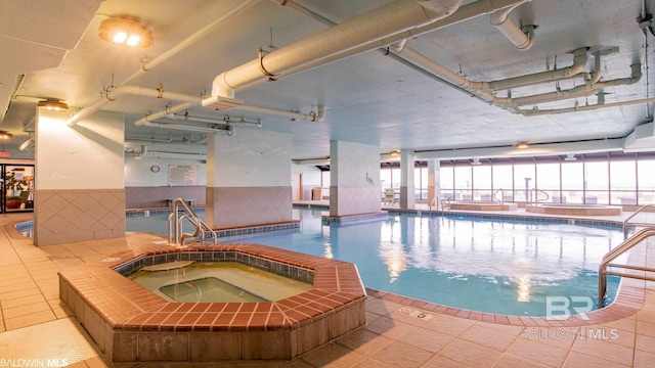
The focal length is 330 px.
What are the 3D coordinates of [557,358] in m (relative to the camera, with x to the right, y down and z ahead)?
(1.41, 1.07, 2.03)

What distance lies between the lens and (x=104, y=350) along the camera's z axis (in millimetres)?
2098

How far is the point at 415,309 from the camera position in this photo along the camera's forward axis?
2.81m

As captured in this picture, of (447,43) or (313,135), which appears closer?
(447,43)

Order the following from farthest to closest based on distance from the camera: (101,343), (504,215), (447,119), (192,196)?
1. (192,196)
2. (504,215)
3. (447,119)
4. (101,343)

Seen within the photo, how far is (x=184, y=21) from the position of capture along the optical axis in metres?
2.88

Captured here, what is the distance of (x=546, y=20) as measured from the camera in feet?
9.61

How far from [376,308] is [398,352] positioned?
2.36 feet

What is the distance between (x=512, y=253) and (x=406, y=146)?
23.6 feet

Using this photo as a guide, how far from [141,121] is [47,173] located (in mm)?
1787

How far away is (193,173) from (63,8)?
15051mm

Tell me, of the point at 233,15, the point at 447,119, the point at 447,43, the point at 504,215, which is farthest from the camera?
the point at 504,215

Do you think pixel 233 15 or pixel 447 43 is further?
pixel 447 43

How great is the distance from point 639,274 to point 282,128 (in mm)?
7186

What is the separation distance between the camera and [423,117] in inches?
283

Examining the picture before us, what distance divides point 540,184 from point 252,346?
1880cm

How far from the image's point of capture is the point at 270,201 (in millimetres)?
9055

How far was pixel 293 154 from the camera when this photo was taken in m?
16.8

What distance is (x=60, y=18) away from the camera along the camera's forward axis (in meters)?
2.02

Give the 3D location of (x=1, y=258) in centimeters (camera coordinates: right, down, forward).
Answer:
(-472, 107, 480)

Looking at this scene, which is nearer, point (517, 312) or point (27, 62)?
point (27, 62)

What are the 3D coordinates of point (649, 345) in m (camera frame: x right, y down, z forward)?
(2.13, 1.07, 2.20)

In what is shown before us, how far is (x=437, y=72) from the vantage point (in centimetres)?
344
